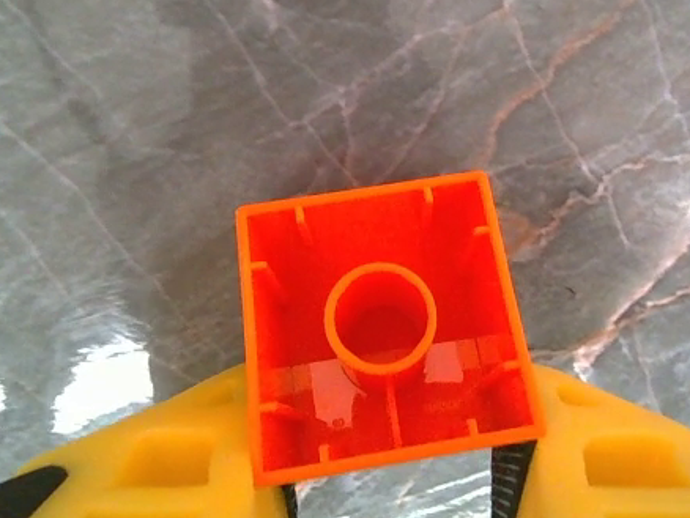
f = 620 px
I need the width of the orange lego at pixel (366, 337). (in cm) Answer in JSON.
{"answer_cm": 3.1}
